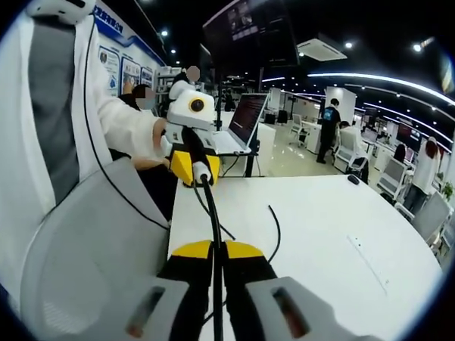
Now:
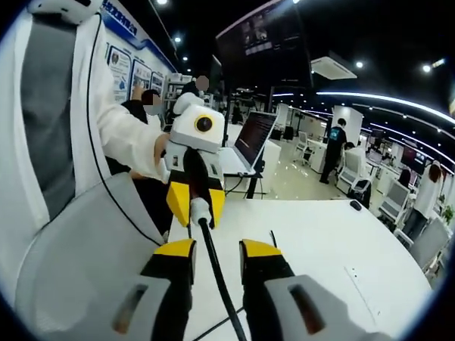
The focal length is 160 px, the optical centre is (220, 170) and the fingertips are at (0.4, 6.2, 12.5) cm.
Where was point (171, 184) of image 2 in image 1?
[174, 152]
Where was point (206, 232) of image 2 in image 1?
[206, 187]
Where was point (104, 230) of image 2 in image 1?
[108, 215]
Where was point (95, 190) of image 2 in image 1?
[97, 176]
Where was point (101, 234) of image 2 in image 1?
[105, 219]
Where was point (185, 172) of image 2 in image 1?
[185, 144]
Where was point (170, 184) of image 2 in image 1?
[173, 152]
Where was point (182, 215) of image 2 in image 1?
[187, 174]
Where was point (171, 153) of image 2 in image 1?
[170, 131]
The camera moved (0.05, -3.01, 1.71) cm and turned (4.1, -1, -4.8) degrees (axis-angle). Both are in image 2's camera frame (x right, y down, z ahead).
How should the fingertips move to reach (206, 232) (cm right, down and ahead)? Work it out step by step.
Same point in image 1: (206, 187)
Lens distortion: too large to triangulate
Depth ~ 14.0 cm
Right of the camera ~ -1.3 cm
Down from the camera ~ 5.8 cm
Offset = (right, down, depth) - fingertips = (-1.3, 5.8, 14.0) - (0.4, 6.2, 12.5) = (-1.7, -0.4, 1.5) cm
Is that point where the fingertips would close? maybe
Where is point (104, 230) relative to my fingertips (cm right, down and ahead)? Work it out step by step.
Same point in image 1: (108, 215)
Lens distortion: too large to triangulate
Depth ~ 22.8 cm
Right of the camera ~ -22.2 cm
Down from the camera ~ 11.6 cm
Offset = (right, down, depth) - fingertips = (-22.2, 11.6, 22.8) - (0.4, 6.2, 12.5) = (-22.6, 5.4, 10.3) cm
Is that point where the fingertips would close? no
